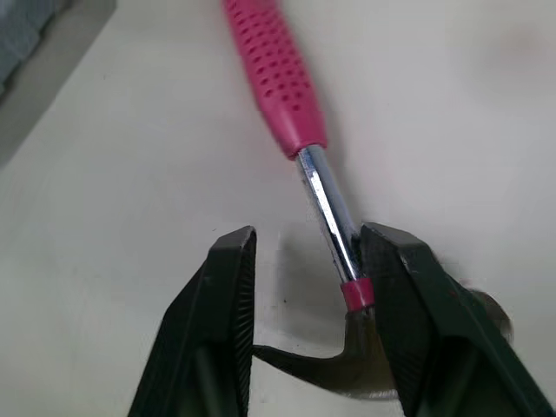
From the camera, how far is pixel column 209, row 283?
Looks like 67 mm.

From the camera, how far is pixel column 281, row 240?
Looks like 110 mm.

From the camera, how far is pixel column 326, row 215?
Looks like 101 mm.

